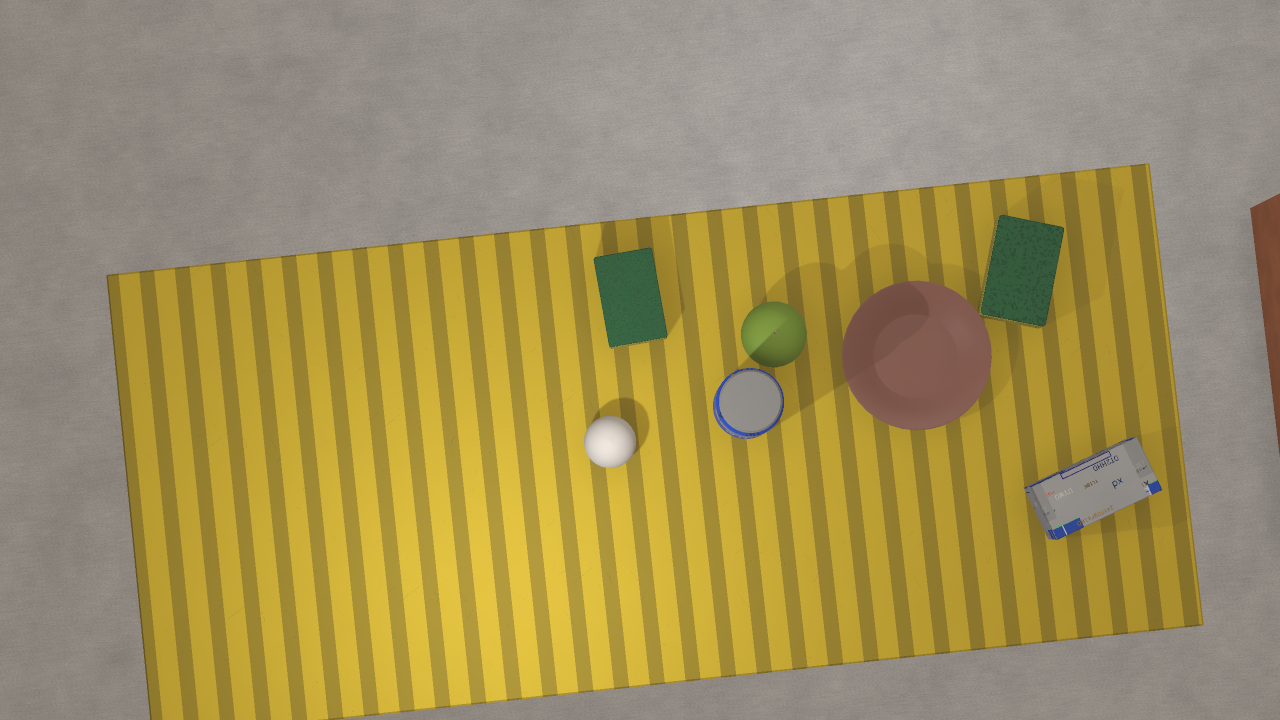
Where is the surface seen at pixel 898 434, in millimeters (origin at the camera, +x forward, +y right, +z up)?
(3269, 283, -81)

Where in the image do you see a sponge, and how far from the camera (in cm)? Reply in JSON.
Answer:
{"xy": [1020, 271], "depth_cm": 323.9}

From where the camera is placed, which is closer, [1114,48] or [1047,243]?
[1047,243]

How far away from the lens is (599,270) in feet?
10.629

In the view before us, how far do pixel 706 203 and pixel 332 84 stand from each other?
54.7 cm

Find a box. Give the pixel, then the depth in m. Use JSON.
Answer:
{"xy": [1093, 488], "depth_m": 3.195}

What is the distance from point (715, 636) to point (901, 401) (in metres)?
0.327

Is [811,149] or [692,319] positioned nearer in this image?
[692,319]

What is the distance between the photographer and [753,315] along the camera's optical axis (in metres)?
3.223

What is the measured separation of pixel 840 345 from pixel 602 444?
0.288 meters

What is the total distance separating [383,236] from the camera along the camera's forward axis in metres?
4.161

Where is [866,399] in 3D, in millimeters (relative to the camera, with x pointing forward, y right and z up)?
(3253, 246, -43)

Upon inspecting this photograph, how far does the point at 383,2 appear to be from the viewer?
4.178 metres

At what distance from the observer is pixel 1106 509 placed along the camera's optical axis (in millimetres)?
3194

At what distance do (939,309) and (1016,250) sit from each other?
10.6 centimetres

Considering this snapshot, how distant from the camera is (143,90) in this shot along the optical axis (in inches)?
164.19

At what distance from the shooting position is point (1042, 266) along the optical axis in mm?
3239

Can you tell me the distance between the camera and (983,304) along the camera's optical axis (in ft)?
10.620

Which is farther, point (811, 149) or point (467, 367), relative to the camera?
point (811, 149)
